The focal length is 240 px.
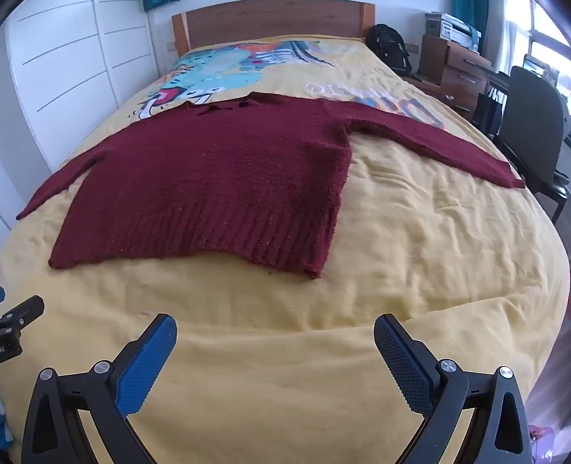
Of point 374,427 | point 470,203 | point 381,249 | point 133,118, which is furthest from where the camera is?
point 133,118

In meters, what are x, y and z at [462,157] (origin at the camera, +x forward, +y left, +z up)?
(0.355, -0.349, 0.152)

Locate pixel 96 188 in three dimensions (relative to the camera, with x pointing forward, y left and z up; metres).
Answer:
(0.317, 0.335, 0.083)

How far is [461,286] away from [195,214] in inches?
12.92

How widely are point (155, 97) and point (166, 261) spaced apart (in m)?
0.827

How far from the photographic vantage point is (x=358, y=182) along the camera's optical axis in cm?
31.3

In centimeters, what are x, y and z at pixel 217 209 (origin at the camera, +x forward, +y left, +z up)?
(27.5, 8.1, 2.7)

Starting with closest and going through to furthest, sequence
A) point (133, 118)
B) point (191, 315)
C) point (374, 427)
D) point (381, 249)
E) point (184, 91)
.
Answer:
point (374, 427) → point (191, 315) → point (381, 249) → point (133, 118) → point (184, 91)

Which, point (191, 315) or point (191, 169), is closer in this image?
point (191, 315)

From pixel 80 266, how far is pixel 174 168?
211mm

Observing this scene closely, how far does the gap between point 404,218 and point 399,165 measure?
0.114 m

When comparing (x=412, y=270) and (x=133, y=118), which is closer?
(x=412, y=270)

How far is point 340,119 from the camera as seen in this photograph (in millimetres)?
406

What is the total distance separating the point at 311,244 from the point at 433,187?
23.6 centimetres

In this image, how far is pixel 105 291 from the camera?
21.7 centimetres

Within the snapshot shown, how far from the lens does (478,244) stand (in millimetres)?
244

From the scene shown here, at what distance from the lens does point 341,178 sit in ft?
0.892

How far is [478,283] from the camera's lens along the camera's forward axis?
20.9 cm

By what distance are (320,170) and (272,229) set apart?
11.7 cm

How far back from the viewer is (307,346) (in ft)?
0.593

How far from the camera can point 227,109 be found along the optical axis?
0.480 meters

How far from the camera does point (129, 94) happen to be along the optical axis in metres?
1.302
